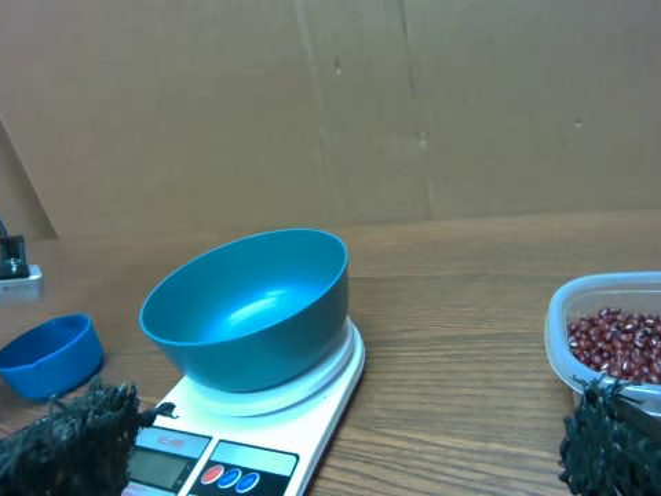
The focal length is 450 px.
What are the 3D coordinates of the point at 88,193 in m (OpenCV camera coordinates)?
(-0.460, -0.104, 0.882)

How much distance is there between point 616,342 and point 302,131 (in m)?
0.499

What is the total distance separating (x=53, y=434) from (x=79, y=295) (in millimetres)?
689

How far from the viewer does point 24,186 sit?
0.947m

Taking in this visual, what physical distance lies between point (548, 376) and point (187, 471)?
0.267 metres

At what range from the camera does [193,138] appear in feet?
2.407

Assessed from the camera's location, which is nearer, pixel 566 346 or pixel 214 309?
pixel 566 346

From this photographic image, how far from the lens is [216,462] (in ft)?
1.008

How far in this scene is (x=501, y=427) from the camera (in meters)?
0.297

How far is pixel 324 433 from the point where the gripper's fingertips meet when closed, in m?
0.231

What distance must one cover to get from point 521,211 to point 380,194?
19.6 cm

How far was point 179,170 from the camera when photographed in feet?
2.536

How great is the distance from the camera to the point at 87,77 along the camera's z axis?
75.9 centimetres

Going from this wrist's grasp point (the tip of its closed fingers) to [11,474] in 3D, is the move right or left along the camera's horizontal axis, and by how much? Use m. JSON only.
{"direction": "left", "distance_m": 0.050}

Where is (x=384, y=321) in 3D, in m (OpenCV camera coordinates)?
(0.054, 0.072, 0.438)

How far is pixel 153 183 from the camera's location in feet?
2.653

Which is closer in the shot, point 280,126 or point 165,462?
point 165,462

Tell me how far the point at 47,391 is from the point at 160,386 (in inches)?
4.38

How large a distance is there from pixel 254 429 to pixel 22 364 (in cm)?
29.9

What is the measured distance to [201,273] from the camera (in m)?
0.420

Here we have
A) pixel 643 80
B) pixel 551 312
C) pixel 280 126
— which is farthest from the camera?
pixel 280 126

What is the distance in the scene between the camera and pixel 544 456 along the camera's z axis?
0.885 feet

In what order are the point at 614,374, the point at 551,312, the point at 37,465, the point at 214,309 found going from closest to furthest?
1. the point at 37,465
2. the point at 614,374
3. the point at 551,312
4. the point at 214,309

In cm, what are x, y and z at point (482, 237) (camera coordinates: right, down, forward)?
(19.2, -1.3, 55.2)

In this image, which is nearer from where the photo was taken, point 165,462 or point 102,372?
point 165,462

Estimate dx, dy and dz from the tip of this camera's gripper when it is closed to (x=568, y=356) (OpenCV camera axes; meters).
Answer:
(0.127, 0.026, 0.147)

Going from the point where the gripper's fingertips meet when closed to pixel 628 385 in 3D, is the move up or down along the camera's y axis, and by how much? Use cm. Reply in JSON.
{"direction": "down", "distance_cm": 3.5}
